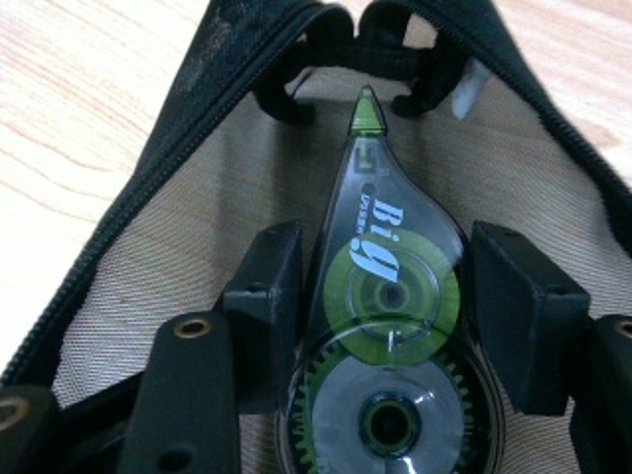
**Question:** What is the depth separation between the tape roller at [384, 326] and the spot at [269, 168], the farther of the two in cm? Roughly is fine.
**Answer:** 7 centimeters

**Question:** What distance is the open black zippered pouch at [557, 168] from the camera at in cm? Roughly is fine.
**Answer:** 15 centimeters

**Question:** The spot at [469, 151] and the spot at [190, 356]: which one is nearer to the camera?
**Answer:** the spot at [190, 356]

